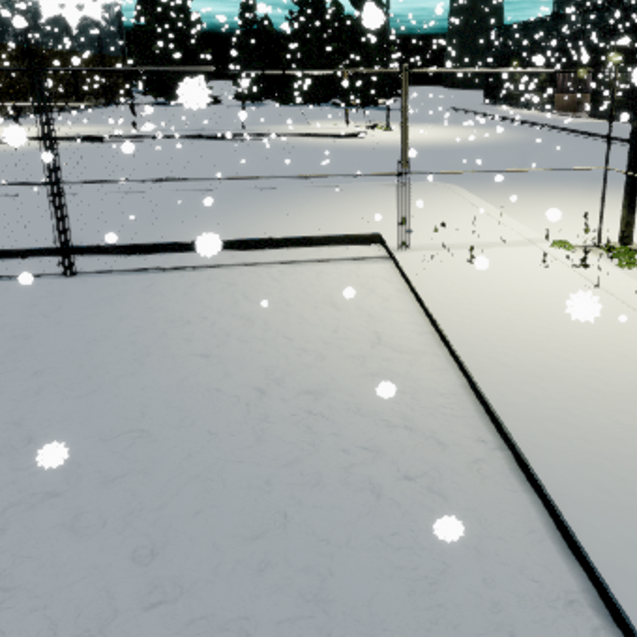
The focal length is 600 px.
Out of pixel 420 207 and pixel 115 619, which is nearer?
pixel 115 619

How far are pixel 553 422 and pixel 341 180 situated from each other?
14.0 m

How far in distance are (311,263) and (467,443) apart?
5363 mm

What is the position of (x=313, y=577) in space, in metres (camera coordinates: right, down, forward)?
(0.00, 1.54, 3.88)

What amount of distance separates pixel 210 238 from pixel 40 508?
7.35 feet

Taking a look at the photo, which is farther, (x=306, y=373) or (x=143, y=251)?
(x=143, y=251)

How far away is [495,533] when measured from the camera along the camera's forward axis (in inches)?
160

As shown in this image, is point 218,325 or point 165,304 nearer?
point 218,325

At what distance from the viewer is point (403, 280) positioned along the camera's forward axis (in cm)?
887

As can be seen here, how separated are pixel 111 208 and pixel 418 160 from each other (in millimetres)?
12260

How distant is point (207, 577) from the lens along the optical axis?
3.95 meters

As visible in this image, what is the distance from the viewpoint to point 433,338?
273 inches

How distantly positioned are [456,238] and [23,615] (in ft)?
27.2

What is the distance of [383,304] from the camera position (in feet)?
26.2

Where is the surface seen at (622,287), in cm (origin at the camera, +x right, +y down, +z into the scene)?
(414, -43, 767)

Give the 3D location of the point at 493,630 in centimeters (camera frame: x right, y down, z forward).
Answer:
(98, 169, 342)

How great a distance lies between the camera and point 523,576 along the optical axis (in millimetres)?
3719

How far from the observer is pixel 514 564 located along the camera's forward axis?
3.80 meters

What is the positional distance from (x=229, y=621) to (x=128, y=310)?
529 centimetres

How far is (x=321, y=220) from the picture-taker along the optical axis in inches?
473

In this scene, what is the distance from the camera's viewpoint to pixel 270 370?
21.1 feet

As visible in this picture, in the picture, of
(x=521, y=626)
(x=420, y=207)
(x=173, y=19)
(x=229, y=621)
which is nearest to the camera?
(x=521, y=626)

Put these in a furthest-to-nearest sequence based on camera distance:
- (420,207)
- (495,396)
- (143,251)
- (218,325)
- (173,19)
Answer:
(173,19)
(420,207)
(143,251)
(218,325)
(495,396)
